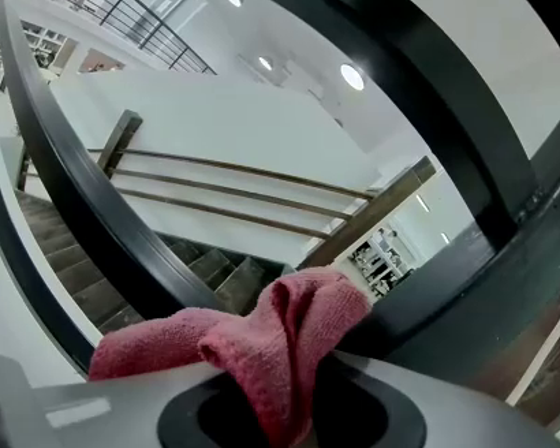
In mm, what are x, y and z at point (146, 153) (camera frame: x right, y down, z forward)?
(-1086, -588, 1536)

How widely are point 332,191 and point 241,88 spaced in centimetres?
100.3

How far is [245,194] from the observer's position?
145.1cm

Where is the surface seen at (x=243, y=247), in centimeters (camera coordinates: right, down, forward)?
(-26.5, 17.1, 149.2)

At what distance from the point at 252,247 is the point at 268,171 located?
54.9cm

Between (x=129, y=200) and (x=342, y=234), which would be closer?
(x=342, y=234)

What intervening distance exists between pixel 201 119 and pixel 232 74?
663.9 centimetres

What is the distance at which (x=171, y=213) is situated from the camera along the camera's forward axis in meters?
1.563

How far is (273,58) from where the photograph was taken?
5.197 m

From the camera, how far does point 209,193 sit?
1.502m

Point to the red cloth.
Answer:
(276,327)

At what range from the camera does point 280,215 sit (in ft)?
4.716

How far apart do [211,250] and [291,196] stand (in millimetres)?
667

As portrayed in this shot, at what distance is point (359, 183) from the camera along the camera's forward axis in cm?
133.1

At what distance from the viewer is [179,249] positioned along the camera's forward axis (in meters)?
1.355

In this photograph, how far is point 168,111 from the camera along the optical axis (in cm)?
149.6
